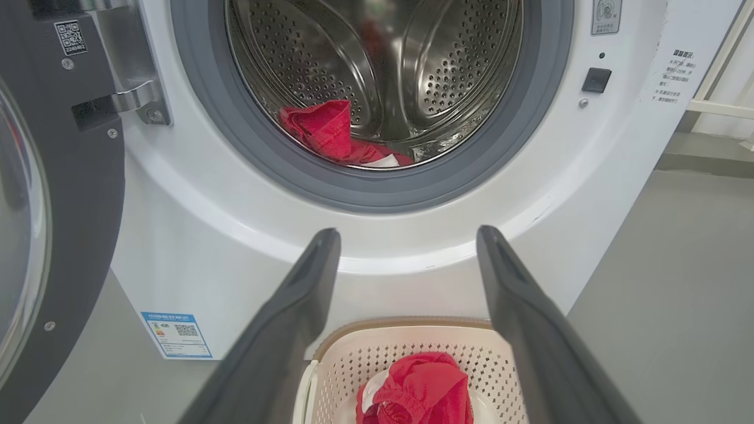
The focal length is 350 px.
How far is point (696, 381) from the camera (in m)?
0.600
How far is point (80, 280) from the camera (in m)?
0.236
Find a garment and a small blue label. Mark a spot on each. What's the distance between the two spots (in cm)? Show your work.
Garment: pixel (417, 412), depth ~ 42.5 cm
Small blue label: pixel (172, 327), depth ~ 43.2 cm
Difference across the image ~ 32.8 cm
Depth difference = 43.2 - 42.5 = 0.7 cm
Distance = sqrt(difference across the image**2 + depth difference**2) = sqrt(32.8**2 + 0.7**2) = 32.8 cm
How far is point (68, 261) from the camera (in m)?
0.224
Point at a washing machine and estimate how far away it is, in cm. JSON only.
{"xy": [119, 7], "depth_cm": 23.4}
